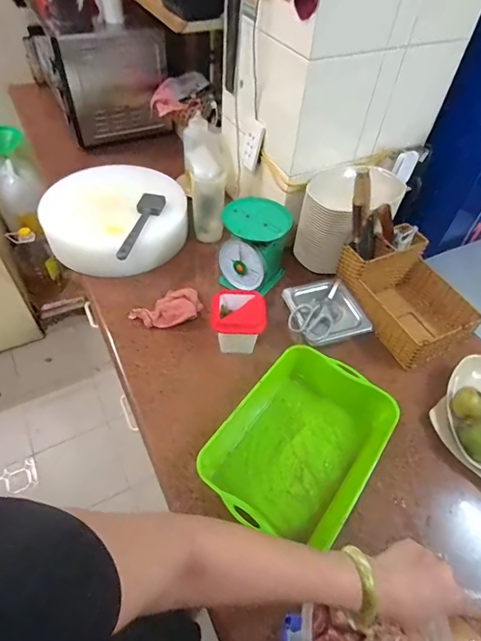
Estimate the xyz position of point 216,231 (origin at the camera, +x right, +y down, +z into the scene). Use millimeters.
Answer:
(-67, -251, 1103)

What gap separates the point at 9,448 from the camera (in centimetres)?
152.5

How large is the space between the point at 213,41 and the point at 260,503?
1287 millimetres

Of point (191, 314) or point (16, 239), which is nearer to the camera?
point (191, 314)

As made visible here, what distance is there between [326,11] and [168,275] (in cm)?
68.6

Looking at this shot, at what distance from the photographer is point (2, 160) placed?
179.0 centimetres

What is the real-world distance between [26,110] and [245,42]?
89.8 cm

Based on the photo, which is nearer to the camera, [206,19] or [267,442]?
[267,442]

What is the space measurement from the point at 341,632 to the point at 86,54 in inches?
59.69

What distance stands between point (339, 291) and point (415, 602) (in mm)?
647

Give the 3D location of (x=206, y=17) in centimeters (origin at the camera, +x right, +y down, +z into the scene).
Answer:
(-8.9, -78.3, 100.7)

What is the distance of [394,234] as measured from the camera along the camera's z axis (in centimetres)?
96.7

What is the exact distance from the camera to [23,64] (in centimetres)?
193.3

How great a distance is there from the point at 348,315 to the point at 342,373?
151mm

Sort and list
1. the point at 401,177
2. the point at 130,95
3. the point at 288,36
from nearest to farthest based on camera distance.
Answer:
1. the point at 288,36
2. the point at 401,177
3. the point at 130,95

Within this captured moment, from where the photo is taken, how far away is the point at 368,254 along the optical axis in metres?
0.979

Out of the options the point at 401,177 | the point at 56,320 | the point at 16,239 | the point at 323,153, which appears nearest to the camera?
the point at 323,153

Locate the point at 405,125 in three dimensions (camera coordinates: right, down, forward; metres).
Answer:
(0.432, -0.511, 1.020)

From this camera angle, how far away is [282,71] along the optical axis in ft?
2.747

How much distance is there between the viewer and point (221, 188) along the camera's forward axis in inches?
40.53

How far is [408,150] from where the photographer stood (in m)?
1.016

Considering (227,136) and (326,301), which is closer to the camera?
(326,301)

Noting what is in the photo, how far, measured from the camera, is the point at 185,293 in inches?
37.57
